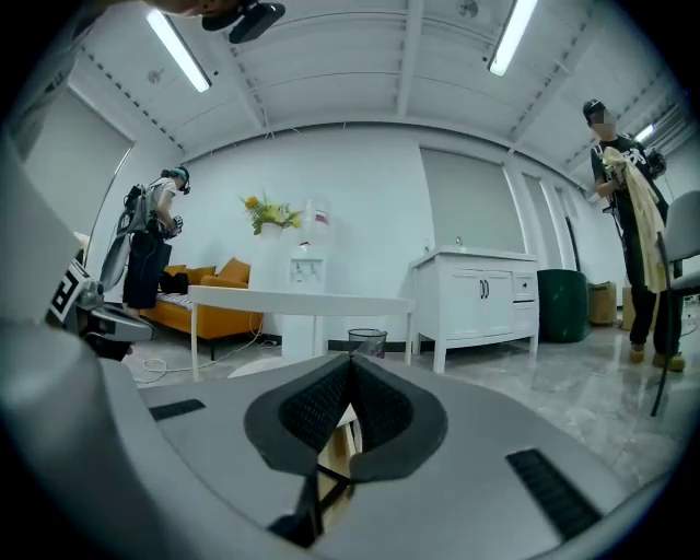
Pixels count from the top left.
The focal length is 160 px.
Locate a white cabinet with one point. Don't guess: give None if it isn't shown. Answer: (481, 294)
